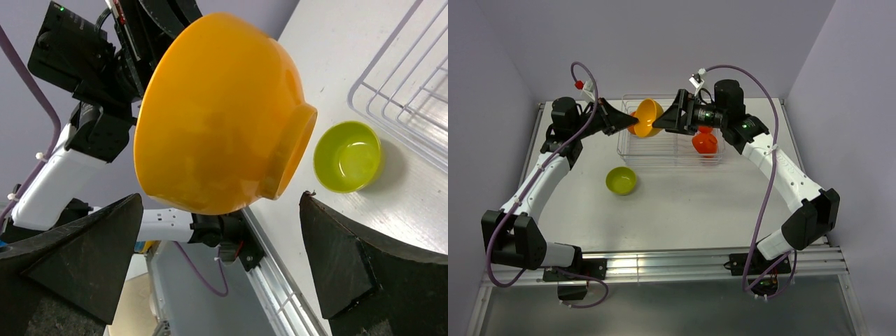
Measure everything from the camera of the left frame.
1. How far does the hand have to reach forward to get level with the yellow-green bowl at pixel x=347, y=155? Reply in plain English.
Estimated 0.23 m.
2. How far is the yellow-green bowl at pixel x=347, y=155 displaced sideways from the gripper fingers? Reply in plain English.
Close to 0.20 m right.
